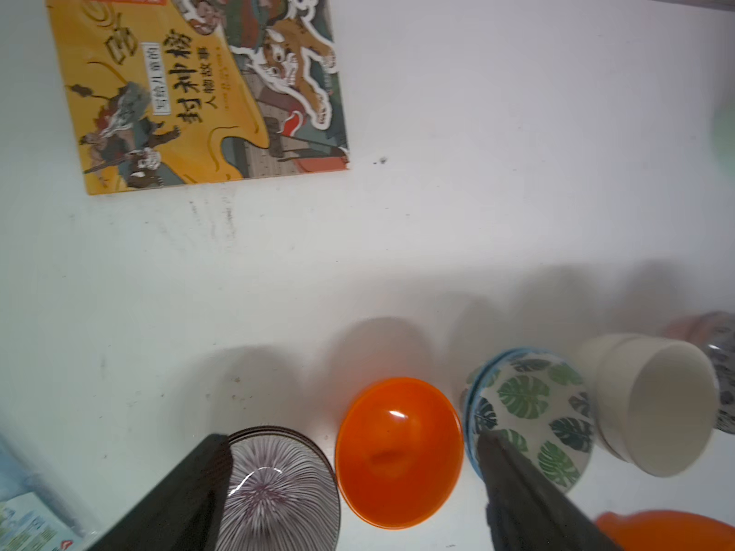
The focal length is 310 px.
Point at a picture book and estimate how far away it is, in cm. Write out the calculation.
Location: (207, 95)
Endpoints: (65, 98), (339, 70)
Span in the image = √((339 - 65)² + (98 - 70)²) = 275 px
Real span ≈ 23.3 cm
Depth = focal length · real span / span in the image = 310 · 23.3 / 275 = 26.3 cm
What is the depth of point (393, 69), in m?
0.329
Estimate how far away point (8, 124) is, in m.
0.253
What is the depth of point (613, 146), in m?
0.387
